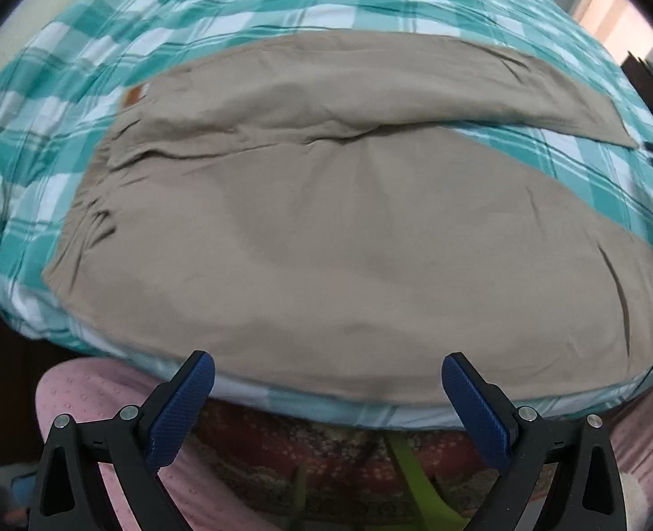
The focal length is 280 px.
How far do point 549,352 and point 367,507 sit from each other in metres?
0.692

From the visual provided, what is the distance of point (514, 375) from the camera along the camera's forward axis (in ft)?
0.520

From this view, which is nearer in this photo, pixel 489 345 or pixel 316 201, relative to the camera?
pixel 489 345

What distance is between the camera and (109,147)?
0.743 feet

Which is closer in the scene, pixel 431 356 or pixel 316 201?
pixel 431 356

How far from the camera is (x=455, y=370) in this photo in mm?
93

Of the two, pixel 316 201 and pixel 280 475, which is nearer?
pixel 316 201

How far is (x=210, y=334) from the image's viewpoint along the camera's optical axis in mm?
167

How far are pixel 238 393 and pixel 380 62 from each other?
390 millimetres

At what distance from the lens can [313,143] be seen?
9.27 inches

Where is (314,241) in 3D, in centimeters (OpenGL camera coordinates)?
(-0.9, 1.8, -20.7)

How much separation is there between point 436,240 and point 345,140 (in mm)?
122

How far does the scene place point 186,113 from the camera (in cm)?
23.1

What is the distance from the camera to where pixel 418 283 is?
19.2 cm

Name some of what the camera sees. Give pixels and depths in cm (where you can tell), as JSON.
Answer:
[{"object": "teal-and-white checked bedspread", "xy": [249, 27]}, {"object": "tan pants", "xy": [352, 247], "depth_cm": 20.5}]

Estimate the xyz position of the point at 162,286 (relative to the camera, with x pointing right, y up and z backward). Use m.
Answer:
(-0.117, -0.014, -0.173)

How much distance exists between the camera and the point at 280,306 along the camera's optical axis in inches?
6.91

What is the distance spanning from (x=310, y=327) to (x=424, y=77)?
289mm
